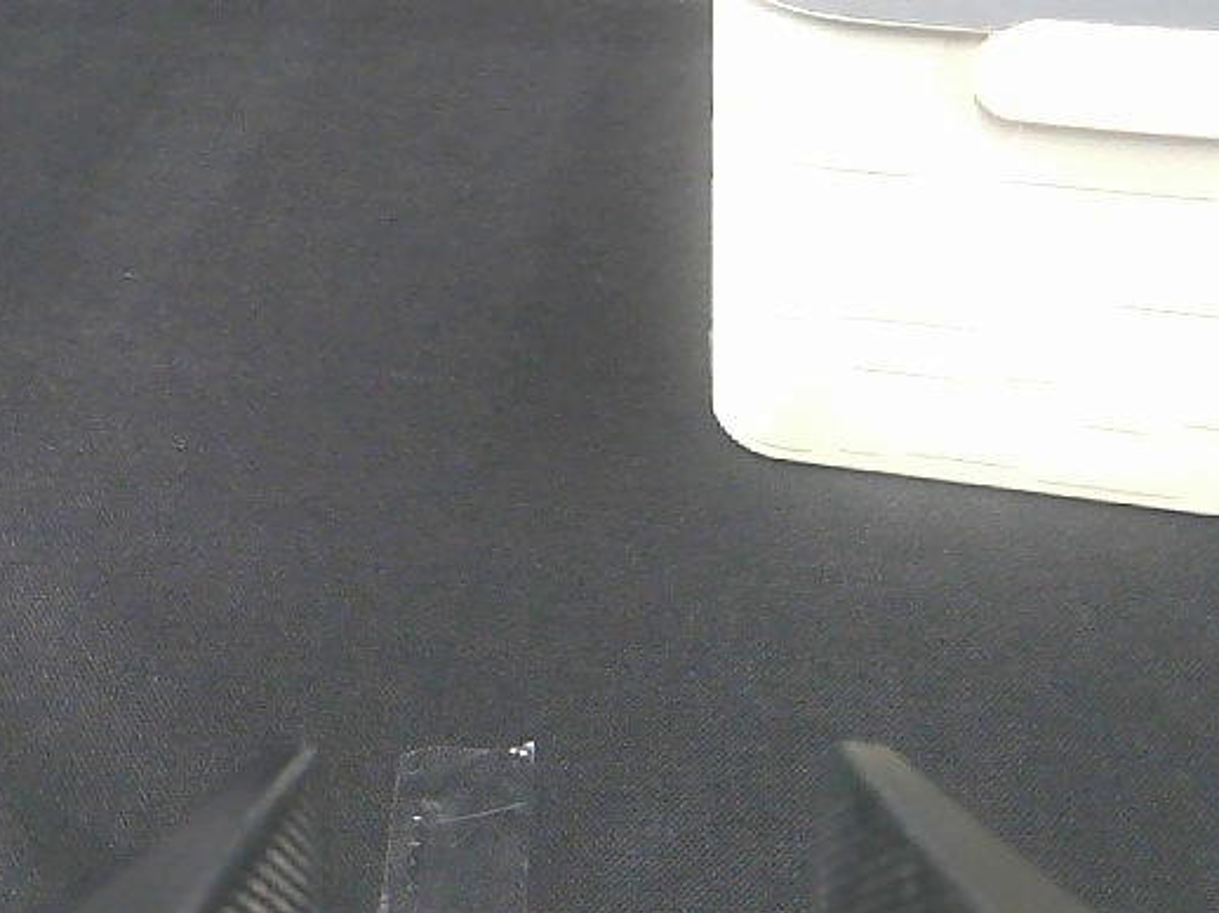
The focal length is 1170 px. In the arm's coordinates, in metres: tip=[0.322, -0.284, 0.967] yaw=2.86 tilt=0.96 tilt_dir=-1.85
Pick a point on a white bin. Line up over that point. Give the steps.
White bin: at (1017, 304)
Spot straight below the gripper: below the image
Gap right in the image: about 0.149 m
Gap up in the image: about 0.226 m
Image right, in the arm's axes = (cos(yaw), sin(yaw)) = (cos(2.86), sin(2.86)) = (-0.961, 0.278)
Image up, in the arm's axes = (-sin(yaw), cos(yaw)) = (-0.278, -0.961)
Move = gap right * image right + gap up * image up = 0.149 * (-0.961, 0.278) + 0.226 * (-0.278, -0.961) = (-0.206, -0.176) m
New position = tip + move = (0.322, -0.284) + (-0.206, -0.176) = (0.116, -0.460) m
Length of the move = sqrt((-0.206)^2 + (-0.176)^2) = 0.271 m
Lined up already (within 0.02 m)? 0.271 >= 0.02, so no
